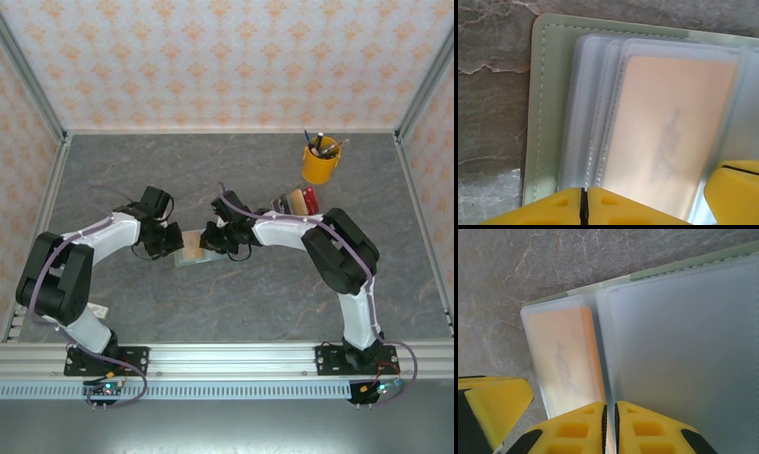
With the gripper as reference, the card holder at pixel 543,105 sits to the left.
Seen from the camera, the card holder at pixel 543,105 lies at a depth of 3.8 inches.
